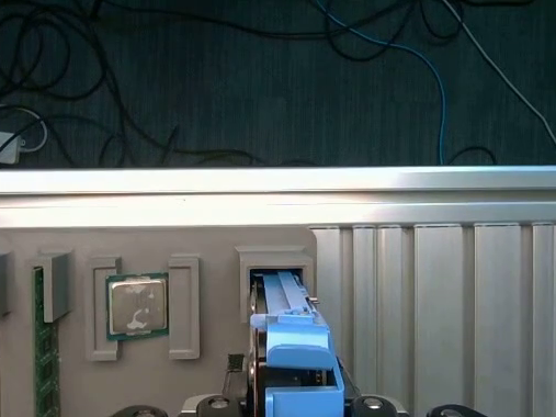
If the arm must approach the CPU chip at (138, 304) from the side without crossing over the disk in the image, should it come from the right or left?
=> left
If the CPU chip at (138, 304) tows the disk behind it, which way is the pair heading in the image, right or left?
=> left
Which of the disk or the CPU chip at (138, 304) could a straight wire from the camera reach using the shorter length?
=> the disk
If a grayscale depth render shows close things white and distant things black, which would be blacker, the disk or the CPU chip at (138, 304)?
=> the CPU chip
